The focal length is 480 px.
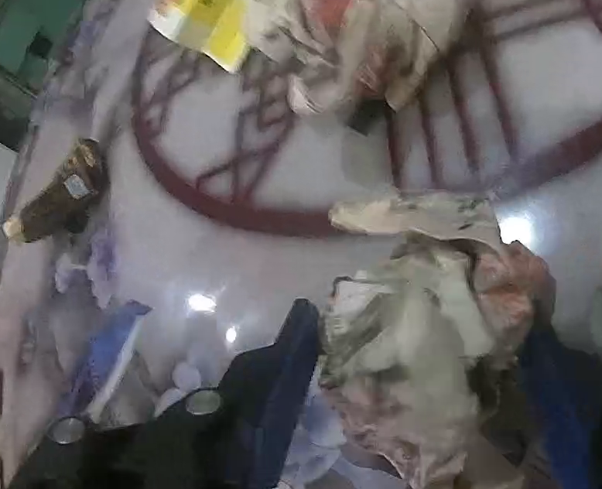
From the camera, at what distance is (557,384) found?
0.257 feet

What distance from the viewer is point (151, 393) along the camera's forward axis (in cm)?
21.2

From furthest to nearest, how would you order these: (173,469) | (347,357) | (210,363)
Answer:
(210,363)
(347,357)
(173,469)

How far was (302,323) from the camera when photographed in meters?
0.113

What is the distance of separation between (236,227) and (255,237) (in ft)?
0.045

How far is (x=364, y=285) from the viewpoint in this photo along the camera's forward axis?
115mm

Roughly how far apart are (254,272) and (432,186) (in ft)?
0.263

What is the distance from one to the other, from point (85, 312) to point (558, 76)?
10.77 inches

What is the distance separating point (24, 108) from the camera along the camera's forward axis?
166.0 cm

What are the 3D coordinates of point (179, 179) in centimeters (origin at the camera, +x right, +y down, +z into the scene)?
(-6.5, -3.3, 24.7)

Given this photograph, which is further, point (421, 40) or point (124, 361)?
point (124, 361)

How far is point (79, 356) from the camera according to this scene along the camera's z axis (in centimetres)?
25.8

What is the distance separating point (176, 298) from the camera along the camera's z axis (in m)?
0.218

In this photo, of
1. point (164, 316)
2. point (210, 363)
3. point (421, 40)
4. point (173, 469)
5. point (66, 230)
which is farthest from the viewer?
point (66, 230)

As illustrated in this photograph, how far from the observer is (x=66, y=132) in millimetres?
379

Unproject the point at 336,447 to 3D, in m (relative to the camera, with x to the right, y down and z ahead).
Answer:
(0.009, 0.069, 0.151)

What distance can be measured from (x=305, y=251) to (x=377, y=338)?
82 mm

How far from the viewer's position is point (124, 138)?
0.303 metres

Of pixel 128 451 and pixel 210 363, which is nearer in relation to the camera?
pixel 128 451

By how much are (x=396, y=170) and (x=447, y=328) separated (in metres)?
0.085

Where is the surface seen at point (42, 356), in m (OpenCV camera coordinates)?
(-0.181, 0.078, 0.287)

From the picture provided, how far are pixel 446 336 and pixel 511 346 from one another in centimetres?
1.6

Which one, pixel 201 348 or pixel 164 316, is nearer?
pixel 201 348
